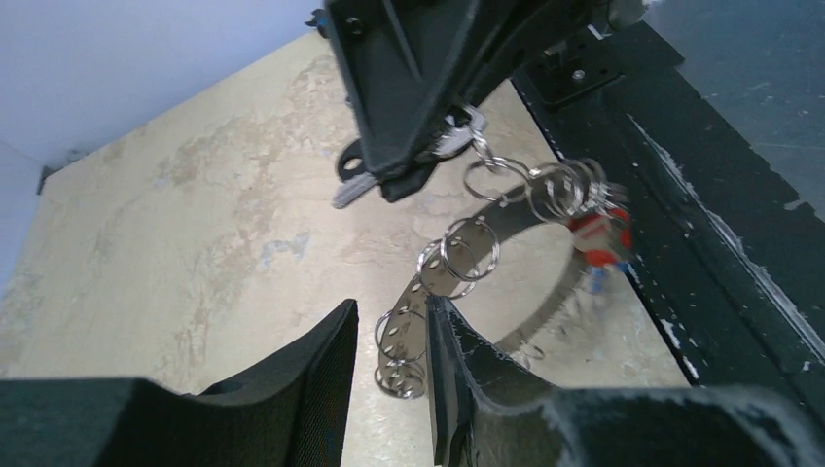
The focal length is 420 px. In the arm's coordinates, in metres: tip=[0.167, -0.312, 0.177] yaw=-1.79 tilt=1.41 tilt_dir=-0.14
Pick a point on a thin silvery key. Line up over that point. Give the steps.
Thin silvery key: pixel (453, 141)
Going straight down, the gripper lands at: (502, 392)
Gap right in the picture ≈ 0.035 m (measured parallel to the ground, though from here the point appears left of the landing spot)
Gap up in the picture ≈ 0.036 m
Picture right, in the arm's axes = (cos(yaw), sin(yaw)) = (cos(-1.79), sin(-1.79)) = (-0.217, -0.976)
Picture up, in the arm's axes = (-sin(yaw), cos(yaw)) = (0.976, -0.217)
Move = gap right × picture right + gap up × picture up = 0.035 × (-0.217, -0.976) + 0.036 × (0.976, -0.217) = (0.028, -0.042) m
New position = tip + move = (0.167, -0.312) + (0.028, -0.042) = (0.195, -0.354) m
Length of the move = √(0.028² + (-0.042)²) = 0.050 m
Lined up before moving (within 0.02 m)? 0.050 ≥ 0.02, so no
